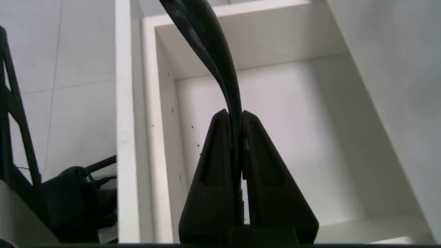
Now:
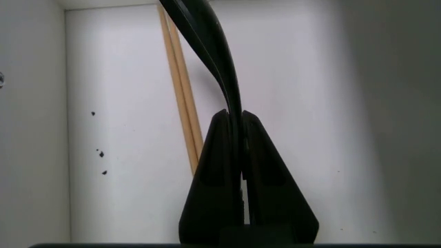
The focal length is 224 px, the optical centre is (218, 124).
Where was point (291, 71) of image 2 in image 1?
[283, 101]
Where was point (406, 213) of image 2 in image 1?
[351, 168]
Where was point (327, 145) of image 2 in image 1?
[305, 136]
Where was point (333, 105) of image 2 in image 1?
[307, 116]
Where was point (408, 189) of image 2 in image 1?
[352, 157]
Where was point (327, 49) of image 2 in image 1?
[302, 89]
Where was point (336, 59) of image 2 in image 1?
[307, 93]
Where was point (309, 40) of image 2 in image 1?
[292, 85]
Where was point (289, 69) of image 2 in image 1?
[282, 100]
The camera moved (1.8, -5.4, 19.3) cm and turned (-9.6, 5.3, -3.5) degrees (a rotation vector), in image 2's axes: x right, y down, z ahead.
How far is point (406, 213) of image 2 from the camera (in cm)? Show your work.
Same point in image 1: (351, 168)
Lens distortion: small
Without the rotation = (351, 168) rotated by (9.6, -5.3, 3.5) degrees = (320, 136)
Disparity in x = 320 - 406 = -86 px
Pixels from centre = 320 - 218 = 102 px
Depth = (focal length * move right - pixels from centre * move ahead) / disparity = (224 * 1.8 - 102 * 19.3) / (-86) = (403.2 - 1968.6) / (-86) = -1565.4 / (-86) = 18.2 cm
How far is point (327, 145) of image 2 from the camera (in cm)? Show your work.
Same point in image 1: (305, 136)
Lens distortion: small
Without the rotation = (305, 136) rotated by (9.6, -5.3, 3.5) degrees = (282, 103)
Disparity in x = 282 - 327 = -45 px
Pixels from centre = 282 - 218 = 64 px
Depth = (focal length * move right - pixels from centre * move ahead) / disparity = (224 * 1.8 - 64 * 19.3) / (-45) = (403.2 - 1235.2) / (-45) = -832 / (-45) = 18.5 cm
